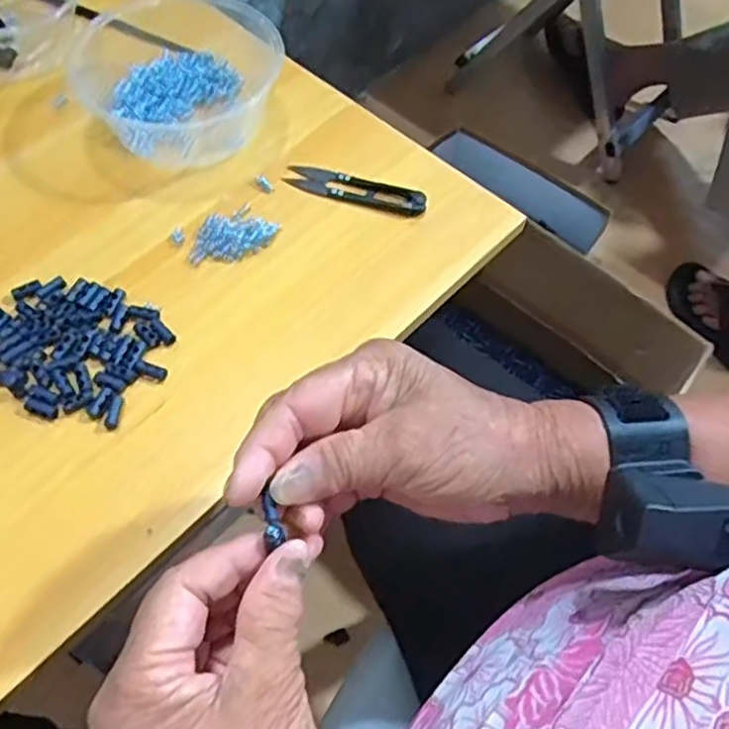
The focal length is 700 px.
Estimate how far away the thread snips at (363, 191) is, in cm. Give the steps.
Edge pixels: (283, 177), (425, 210)
Actual size: about 10.3 cm
Apparent size = sqrt((425 - 283)^2 + (210 - 177)^2) = 146 px
Depth = focal length * actual size / apparent size = 700 * 10.3 / 146 = 49.4 cm
